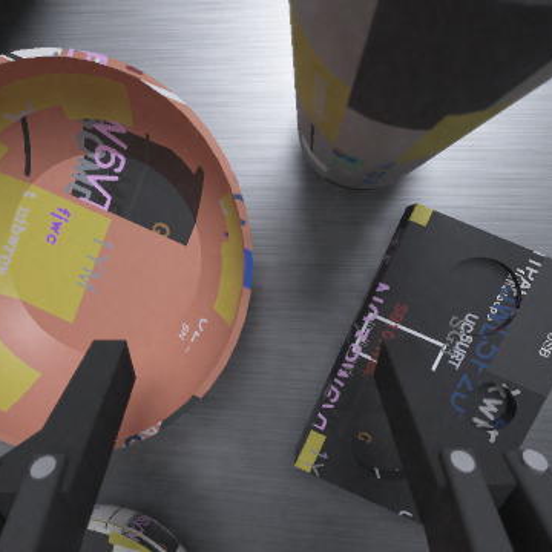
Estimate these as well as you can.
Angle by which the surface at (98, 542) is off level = 0 deg
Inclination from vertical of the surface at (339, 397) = 90 deg
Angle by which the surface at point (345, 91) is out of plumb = 0 deg
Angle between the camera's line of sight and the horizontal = 83 deg
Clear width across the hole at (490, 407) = 0.02 metres
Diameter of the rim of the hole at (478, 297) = 0.03 metres
